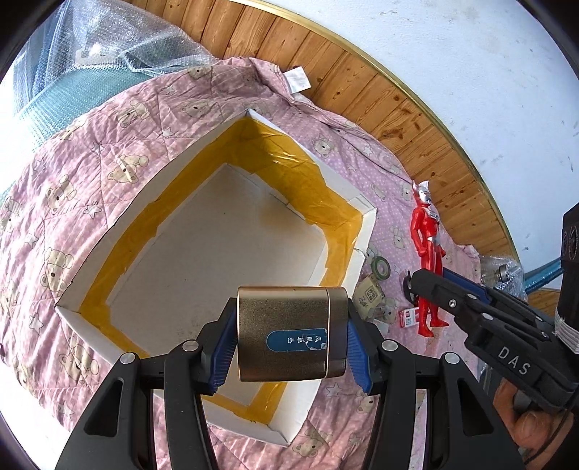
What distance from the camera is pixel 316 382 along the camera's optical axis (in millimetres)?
165

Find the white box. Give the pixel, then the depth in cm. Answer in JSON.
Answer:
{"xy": [365, 235], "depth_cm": 26.5}

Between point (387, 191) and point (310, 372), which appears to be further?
point (387, 191)

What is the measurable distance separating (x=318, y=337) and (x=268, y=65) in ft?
1.861

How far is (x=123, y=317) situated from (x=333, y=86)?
0.613 meters

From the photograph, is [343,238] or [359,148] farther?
[359,148]

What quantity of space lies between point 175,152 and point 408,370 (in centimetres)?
39.0

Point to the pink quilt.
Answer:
(90, 152)

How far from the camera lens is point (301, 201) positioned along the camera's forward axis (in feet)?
1.147

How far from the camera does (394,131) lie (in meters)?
0.477

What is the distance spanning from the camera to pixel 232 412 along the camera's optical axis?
16.3 centimetres

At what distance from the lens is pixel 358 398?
30.2cm

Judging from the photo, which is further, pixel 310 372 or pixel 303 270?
pixel 303 270

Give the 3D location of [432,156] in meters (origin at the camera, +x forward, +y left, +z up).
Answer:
(0.484, -0.393, 0.243)

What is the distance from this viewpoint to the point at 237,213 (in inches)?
12.80

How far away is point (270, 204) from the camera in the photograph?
0.358m

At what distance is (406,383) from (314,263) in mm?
302

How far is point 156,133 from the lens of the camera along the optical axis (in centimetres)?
29.4

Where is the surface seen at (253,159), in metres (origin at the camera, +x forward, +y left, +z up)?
(0.316, 0.055, 0.130)

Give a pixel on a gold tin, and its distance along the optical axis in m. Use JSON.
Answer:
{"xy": [289, 334], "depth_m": 0.093}
